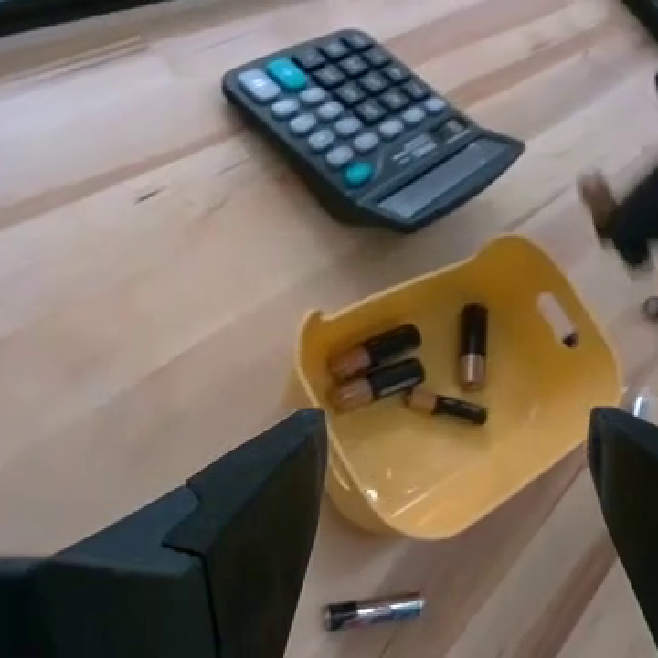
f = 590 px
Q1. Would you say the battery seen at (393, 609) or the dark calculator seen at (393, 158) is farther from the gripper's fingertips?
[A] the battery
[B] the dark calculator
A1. [B]

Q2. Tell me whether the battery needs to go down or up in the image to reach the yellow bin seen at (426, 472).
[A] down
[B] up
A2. [B]

